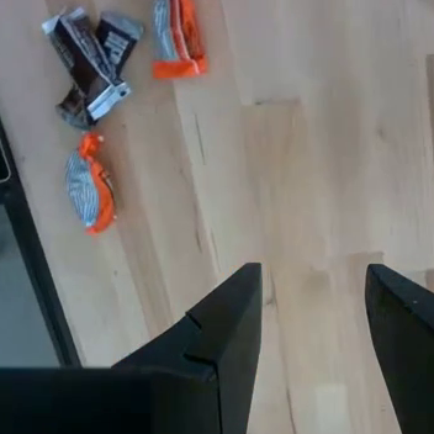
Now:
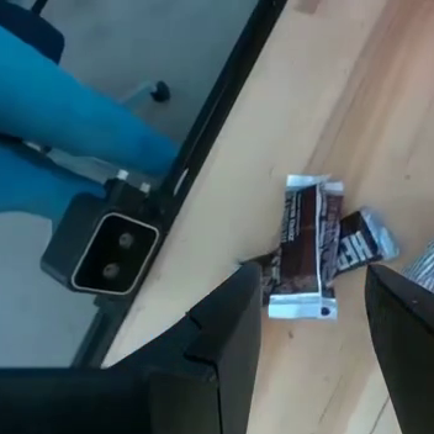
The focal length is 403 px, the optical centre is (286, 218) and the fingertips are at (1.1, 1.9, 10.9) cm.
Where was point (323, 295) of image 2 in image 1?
[115, 85]
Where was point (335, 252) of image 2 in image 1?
[104, 54]
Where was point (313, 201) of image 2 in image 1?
[66, 32]
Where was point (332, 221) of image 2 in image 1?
[87, 36]
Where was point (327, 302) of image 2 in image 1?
[121, 88]
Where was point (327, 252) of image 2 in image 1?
[99, 57]
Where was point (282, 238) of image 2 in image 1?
[68, 68]
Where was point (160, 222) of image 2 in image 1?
out of view
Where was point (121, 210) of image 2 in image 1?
out of view
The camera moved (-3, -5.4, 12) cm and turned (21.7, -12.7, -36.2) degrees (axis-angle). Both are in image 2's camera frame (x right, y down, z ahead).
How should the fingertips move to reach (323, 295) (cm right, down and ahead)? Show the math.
Same point in image 1: (115, 85)
Lens distortion: small
Corrected for the turn = (115, 85) rotated by (-21.7, 12.7, 36.2) degrees = (270, 196)
Disparity in y = 196 - 295 = -99 px
Pixels from centre = 196 - 218 = -22 px
Depth = (focal length × move down - pixels from centre × move ahead) / disparity = (403 × (-5.4) - (-22) × 12) / (-99) = (-2176.2 - (-264)) / (-99) = -1912.2 / (-99) = 19.3 cm
Right of the camera = (x - centre x) × depth / focal length = (323 - 286) × 19.3 / 403 = 1.8 cm
Down from the camera = (y - centre y) × depth / focal length = (295 - 218) × 19.3 / 403 = 3.7 cm
Offset = (right, down, depth) - fingertips = (1.8, 3.7, 19.3) - (1.1, 1.9, 10.9) = (0.7, 1.8, 8.4) cm
Between the fingers? no
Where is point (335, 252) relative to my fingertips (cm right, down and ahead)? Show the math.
Same point in image 1: (104, 54)
Lens distortion: small
Corrected for the turn = (104, 54) rotated by (-21.7, 12.7, 36.2) degrees = (279, 172)
Disparity in y = 172 - 252 = -80 px
Pixels from centre = 172 - 218 = -46 px
Depth = (focal length × move down - pixels from centre × move ahead) / disparity = (403 × (-5.4) - (-46) × 12) / (-80) = (-2176.2 - (-552)) / (-80) = -1624.2 / (-80) = 20.3 cm
Right of the camera = (x - centre x) × depth / focal length = (335 - 286) × 20.3 / 403 = 2.5 cm
Down from the camera = (y - centre y) × depth / focal length = (252 - 218) × 20.3 / 403 = 1.7 cm
Offset = (right, down, depth) - fingertips = (2.5, 1.7, 20.3) - (1.1, 1.9, 10.9) = (1.4, -0.2, 9.4) cm
Between the fingers? no
